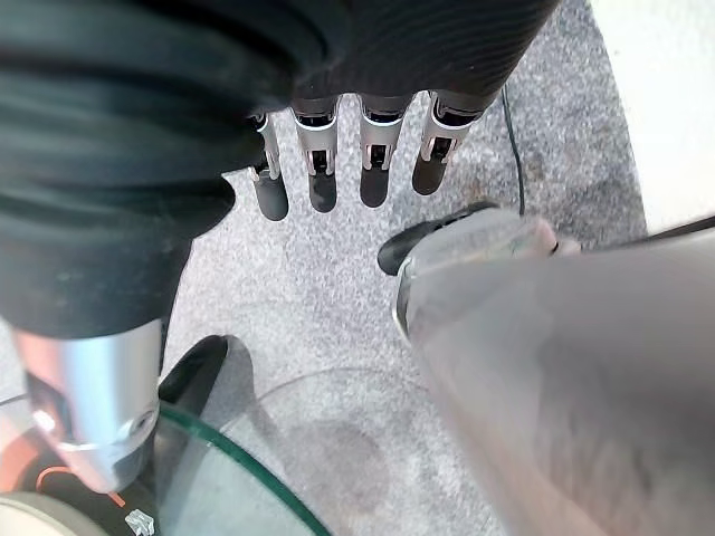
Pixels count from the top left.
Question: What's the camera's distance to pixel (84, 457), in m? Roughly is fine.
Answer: approx. 0.06 meters

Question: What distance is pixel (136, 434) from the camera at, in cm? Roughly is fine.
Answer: approx. 7 centimeters

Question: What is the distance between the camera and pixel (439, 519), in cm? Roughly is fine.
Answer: approx. 70 centimeters

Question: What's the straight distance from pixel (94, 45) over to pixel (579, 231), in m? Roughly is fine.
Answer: approx. 0.64 meters

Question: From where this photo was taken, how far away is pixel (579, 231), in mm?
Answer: approx. 541 millimeters

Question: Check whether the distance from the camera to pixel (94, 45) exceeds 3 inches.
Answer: no

